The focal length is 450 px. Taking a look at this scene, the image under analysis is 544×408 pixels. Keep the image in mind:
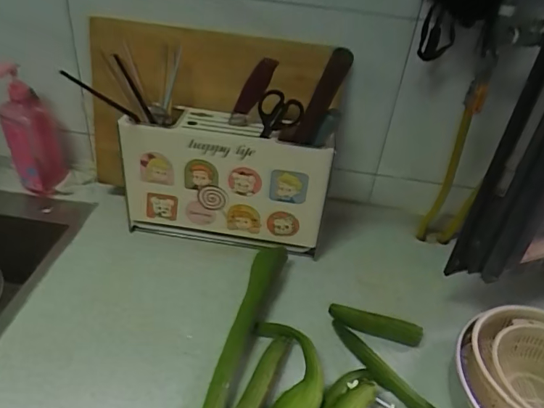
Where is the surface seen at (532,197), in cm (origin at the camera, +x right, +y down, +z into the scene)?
(31.8, -0.8, 55.0)

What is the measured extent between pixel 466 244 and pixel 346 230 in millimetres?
364

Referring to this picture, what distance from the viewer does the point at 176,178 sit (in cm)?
76.3

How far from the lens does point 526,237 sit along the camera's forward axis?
1.927 ft

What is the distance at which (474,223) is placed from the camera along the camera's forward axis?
0.630 metres

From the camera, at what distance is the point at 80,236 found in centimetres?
83.7

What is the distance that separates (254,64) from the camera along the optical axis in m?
0.719

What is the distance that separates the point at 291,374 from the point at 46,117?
0.670 m

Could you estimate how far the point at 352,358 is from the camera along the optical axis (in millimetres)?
663

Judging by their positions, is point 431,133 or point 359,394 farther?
point 431,133

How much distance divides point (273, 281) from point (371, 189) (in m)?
0.323

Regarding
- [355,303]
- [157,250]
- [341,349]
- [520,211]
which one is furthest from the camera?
[157,250]

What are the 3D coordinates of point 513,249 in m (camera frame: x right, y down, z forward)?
(0.324, 0.061, 0.601)

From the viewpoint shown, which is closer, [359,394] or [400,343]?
[359,394]

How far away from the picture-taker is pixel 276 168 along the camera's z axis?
729 mm

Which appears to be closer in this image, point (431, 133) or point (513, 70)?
point (513, 70)

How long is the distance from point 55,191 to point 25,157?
8.6cm

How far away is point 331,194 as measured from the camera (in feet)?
3.176

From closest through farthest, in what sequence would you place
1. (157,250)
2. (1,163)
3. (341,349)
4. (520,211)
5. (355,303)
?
(520,211) → (341,349) → (355,303) → (157,250) → (1,163)

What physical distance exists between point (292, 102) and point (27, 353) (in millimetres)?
523

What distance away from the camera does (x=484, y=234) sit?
2.043 feet

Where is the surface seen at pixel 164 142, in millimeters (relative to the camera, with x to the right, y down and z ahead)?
(-173, -98, 720)

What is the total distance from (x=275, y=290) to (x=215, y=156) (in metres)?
0.245
